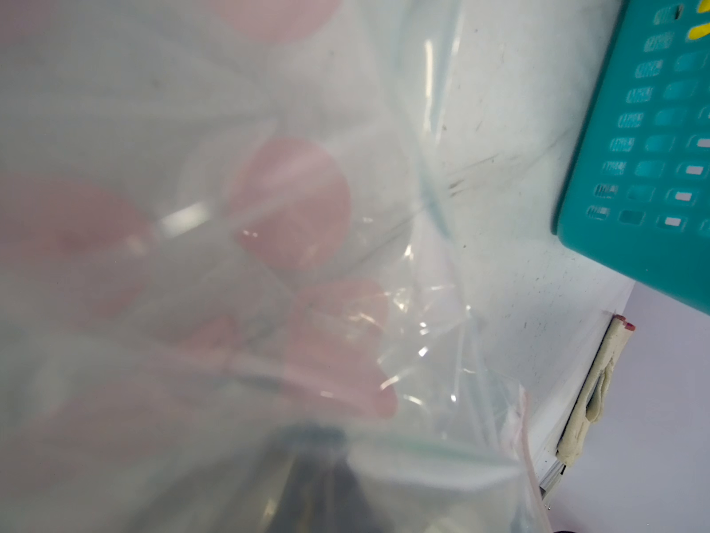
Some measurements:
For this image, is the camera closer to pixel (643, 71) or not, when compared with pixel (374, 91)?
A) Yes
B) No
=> B)
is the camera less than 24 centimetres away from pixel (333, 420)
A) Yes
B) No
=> A)
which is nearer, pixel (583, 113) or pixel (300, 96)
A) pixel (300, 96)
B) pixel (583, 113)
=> A)
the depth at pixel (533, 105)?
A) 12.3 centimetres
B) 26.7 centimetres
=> A)
